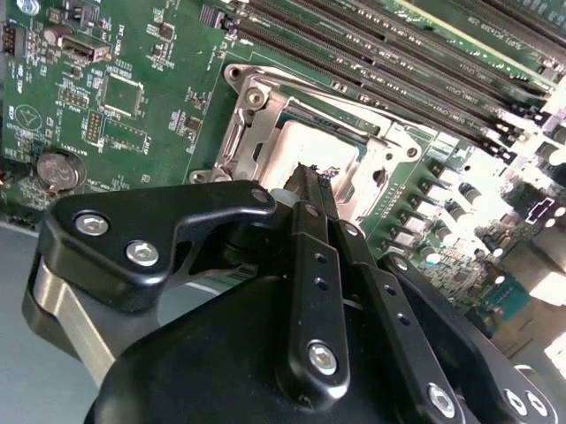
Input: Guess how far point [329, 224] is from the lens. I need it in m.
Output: 0.126 metres.
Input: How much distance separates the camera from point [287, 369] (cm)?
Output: 6.1 centimetres.
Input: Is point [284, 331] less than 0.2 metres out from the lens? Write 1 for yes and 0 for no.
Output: 1
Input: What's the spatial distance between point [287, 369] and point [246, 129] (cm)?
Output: 12.4 centimetres.
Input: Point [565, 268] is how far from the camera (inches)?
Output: 7.1 inches.
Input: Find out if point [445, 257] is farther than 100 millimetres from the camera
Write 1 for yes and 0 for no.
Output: 1
